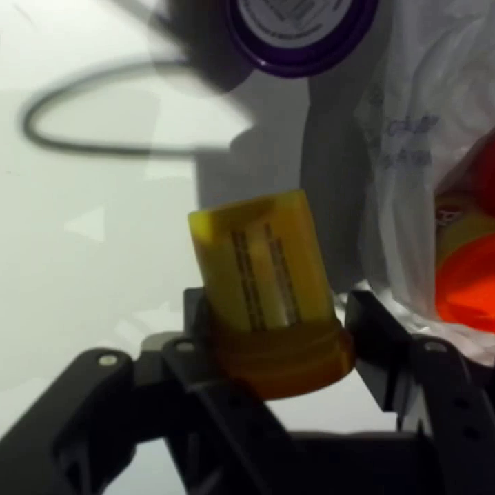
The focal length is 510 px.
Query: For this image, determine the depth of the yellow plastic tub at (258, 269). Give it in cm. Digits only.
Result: 15.1
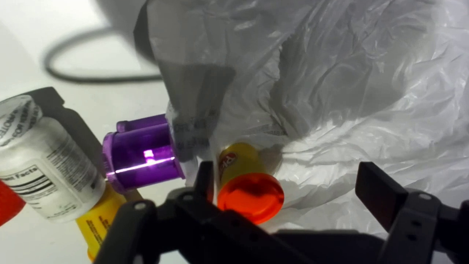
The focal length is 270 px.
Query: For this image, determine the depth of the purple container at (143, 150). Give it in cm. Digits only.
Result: 18.6
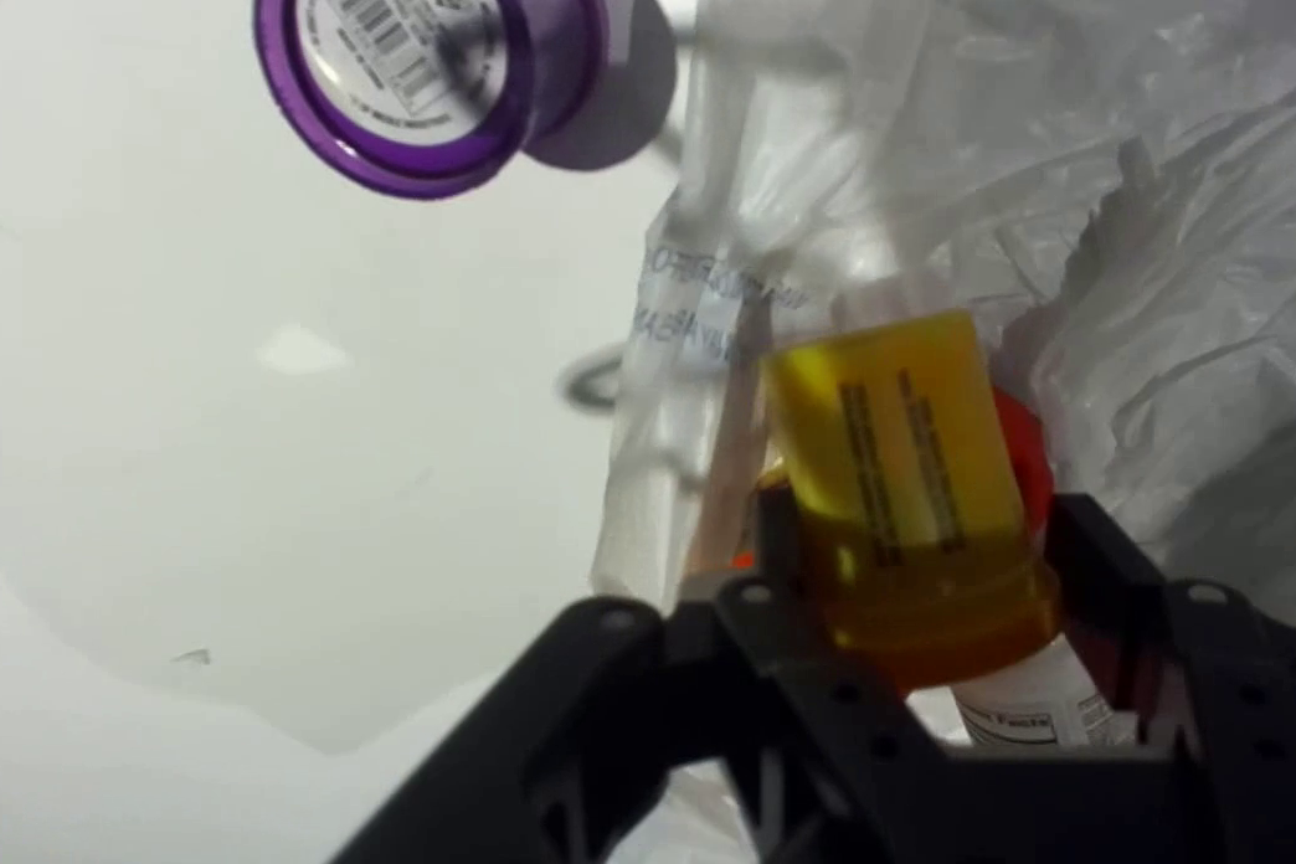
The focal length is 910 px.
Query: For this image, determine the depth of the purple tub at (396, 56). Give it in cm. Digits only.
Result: 14.9
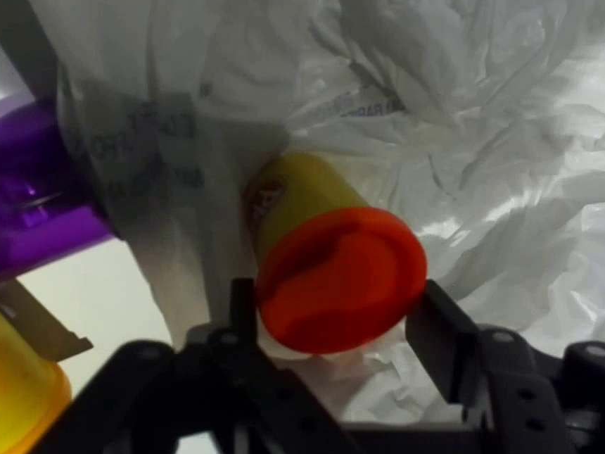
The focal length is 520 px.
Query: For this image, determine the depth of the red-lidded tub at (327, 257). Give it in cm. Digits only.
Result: 14.3
